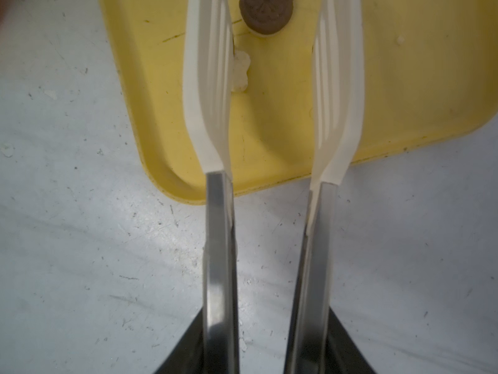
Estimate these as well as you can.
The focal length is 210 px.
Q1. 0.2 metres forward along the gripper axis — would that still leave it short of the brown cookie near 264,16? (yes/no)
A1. No.

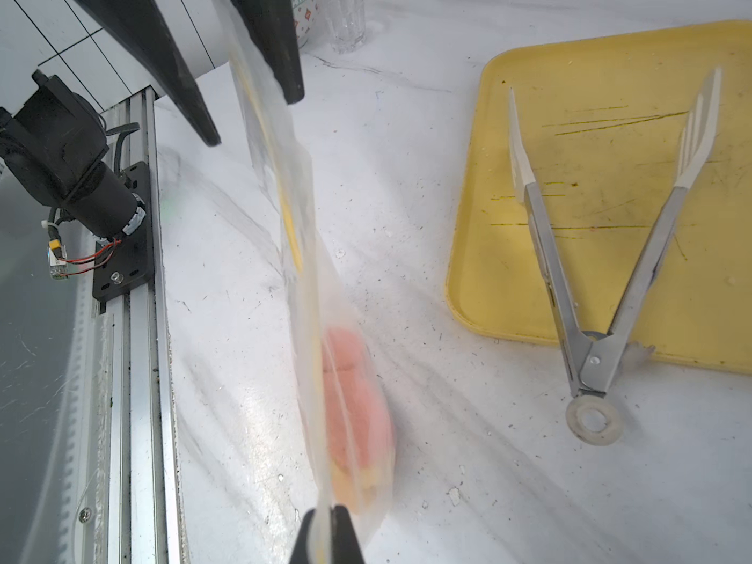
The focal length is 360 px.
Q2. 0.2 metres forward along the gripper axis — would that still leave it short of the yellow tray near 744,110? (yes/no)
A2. Yes.

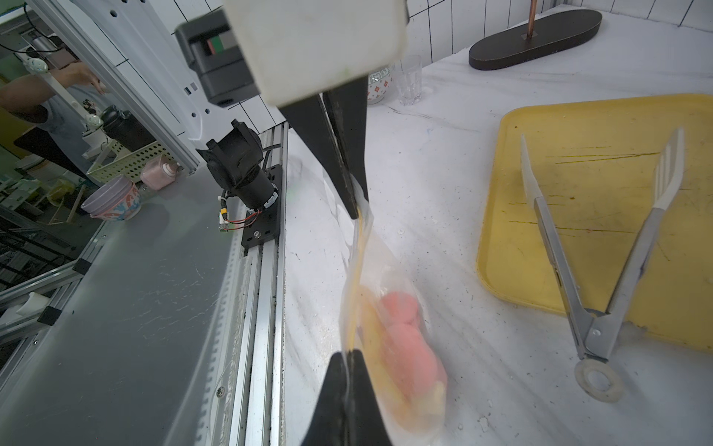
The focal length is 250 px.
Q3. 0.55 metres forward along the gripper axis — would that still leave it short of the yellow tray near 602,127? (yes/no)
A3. No.

